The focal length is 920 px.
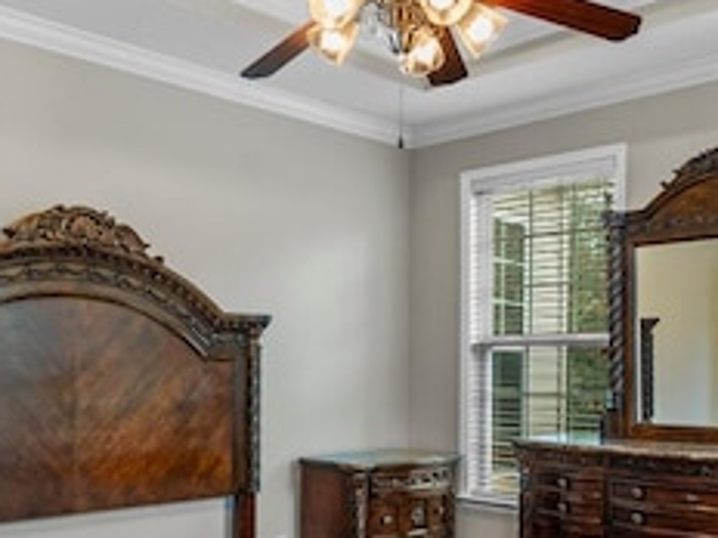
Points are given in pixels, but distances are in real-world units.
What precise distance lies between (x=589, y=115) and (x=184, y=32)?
2166 millimetres

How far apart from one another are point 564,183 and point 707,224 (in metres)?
0.96

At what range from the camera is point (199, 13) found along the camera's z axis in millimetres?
3960

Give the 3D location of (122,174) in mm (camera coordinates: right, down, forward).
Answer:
(-1104, -421, 4342)

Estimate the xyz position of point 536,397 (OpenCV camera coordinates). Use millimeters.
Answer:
(986, 730, 5111)

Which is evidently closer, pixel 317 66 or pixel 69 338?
pixel 69 338

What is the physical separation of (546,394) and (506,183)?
4.02 feet

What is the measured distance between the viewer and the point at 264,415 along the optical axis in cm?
479

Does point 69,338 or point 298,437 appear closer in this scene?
point 69,338

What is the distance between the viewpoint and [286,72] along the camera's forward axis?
4.74 m

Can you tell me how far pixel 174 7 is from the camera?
153 inches

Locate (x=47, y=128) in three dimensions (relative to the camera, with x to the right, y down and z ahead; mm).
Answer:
(-1361, -596, 4098)

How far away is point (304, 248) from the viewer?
5148 mm

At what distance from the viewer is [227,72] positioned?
473 cm

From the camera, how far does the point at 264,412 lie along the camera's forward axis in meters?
4.80

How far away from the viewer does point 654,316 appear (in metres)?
4.52

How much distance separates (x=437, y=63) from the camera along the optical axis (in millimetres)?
2640

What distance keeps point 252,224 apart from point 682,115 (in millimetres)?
2200

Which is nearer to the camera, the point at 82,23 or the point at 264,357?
the point at 82,23

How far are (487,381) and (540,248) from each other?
0.82 metres

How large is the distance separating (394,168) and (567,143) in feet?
3.71
